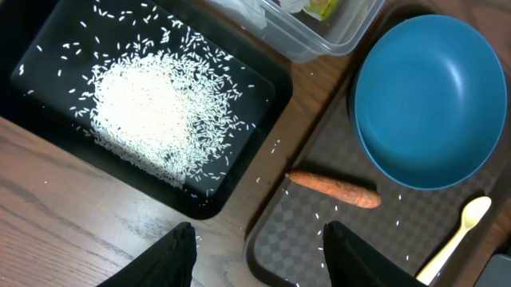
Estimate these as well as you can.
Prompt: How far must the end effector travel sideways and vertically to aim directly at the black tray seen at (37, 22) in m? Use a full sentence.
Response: For a straight-on approach to the black tray seen at (37, 22), shift the end effector 0.225 m to the left and 0.068 m up.

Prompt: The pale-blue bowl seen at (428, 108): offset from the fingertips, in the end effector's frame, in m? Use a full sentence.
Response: The gripper should go 0.232 m to the right, 0.038 m down and 0.265 m forward.

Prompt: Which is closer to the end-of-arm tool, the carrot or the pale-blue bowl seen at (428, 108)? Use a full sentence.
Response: Relative to the fingertips, the closer of the carrot and the pale-blue bowl is the carrot.

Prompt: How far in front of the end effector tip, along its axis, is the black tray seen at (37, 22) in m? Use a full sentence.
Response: For the fingertips to be even with the black tray seen at (37, 22), the arm must advance 0.220 m.

